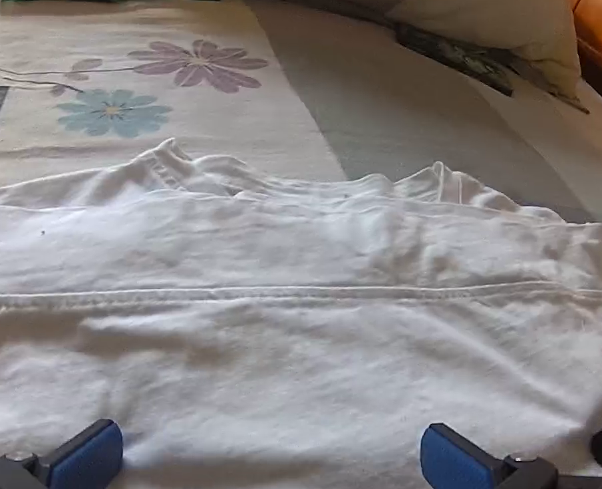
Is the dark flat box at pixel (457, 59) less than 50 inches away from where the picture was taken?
yes

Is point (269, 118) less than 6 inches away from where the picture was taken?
no

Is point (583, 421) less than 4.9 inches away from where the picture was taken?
no

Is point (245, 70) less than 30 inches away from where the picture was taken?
yes

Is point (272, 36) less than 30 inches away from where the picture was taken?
yes

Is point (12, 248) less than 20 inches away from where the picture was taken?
yes

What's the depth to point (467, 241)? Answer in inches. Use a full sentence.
In this image, the depth of point (467, 241) is roughly 10.6 inches.

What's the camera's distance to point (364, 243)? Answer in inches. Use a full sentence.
Seen from the camera, point (364, 243) lies at a depth of 9.4 inches.

